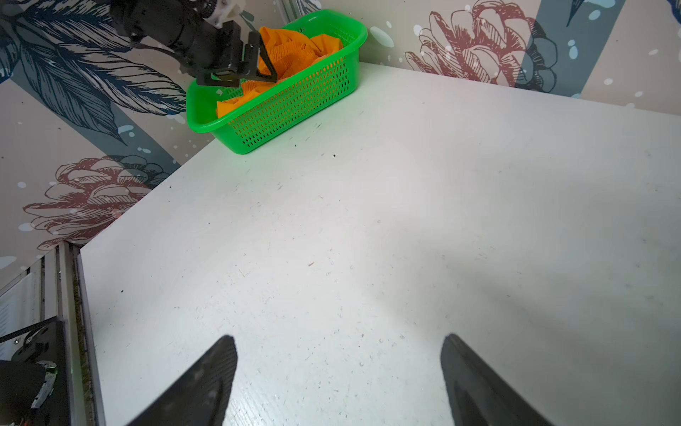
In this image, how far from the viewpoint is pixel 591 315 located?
0.702 ft

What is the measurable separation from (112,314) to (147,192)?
319mm

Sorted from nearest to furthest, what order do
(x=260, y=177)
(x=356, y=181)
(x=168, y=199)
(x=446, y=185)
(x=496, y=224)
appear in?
(x=496, y=224) → (x=446, y=185) → (x=356, y=181) → (x=260, y=177) → (x=168, y=199)

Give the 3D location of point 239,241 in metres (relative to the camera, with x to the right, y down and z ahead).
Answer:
(-0.158, 0.049, 0.378)

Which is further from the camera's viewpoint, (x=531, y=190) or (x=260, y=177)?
(x=260, y=177)

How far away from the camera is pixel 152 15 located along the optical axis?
28.2cm

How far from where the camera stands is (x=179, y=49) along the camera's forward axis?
1.054 feet

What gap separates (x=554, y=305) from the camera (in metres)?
0.226

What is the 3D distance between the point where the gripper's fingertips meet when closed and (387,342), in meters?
0.179

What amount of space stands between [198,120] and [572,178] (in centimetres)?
58.0

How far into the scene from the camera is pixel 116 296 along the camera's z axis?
387 mm

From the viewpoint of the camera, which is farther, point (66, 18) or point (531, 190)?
point (66, 18)

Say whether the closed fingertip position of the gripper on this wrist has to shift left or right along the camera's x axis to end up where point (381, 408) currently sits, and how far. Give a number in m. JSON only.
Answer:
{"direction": "right", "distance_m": 0.040}

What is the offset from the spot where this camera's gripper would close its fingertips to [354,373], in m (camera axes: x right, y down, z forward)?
(0.016, 0.104, 0.146)

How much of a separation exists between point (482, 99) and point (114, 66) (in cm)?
69.1

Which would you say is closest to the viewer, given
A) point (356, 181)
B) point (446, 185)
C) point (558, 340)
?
point (558, 340)

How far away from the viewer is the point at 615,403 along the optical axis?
183 mm

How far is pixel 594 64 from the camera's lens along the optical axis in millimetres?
327

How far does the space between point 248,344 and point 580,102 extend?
0.545 metres

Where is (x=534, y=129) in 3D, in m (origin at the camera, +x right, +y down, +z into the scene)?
(0.277, -0.106, 0.339)

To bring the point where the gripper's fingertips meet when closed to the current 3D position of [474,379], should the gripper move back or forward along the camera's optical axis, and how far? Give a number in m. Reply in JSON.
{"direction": "back", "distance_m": 0.022}

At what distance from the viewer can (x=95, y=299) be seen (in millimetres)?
399

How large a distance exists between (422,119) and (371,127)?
0.088 meters

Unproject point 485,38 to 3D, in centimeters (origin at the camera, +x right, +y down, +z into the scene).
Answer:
(24.2, -26.4, 39.6)

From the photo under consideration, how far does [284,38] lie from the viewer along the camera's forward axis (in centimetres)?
56.6

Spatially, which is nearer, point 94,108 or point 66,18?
point 66,18

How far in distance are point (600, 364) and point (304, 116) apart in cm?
51.1
